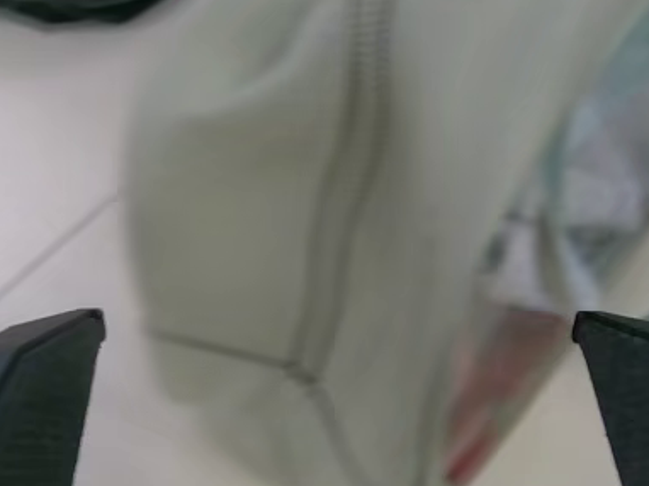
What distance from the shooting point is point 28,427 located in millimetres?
70

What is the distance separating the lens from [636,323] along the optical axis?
94 millimetres

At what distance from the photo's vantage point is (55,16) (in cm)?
37.3

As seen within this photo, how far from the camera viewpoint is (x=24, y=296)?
263 mm

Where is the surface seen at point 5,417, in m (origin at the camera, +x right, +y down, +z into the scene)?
(-0.032, 0.018, 0.065)

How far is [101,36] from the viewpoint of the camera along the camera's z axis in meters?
0.378

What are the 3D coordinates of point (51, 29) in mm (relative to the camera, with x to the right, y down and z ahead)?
(-156, -122, 382)

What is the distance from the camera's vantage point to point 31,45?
373 mm

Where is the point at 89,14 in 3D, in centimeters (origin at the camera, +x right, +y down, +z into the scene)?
(-13.1, -12.7, 37.5)

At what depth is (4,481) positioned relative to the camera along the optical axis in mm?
64

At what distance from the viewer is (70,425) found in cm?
8.2

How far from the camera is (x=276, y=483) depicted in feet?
0.689
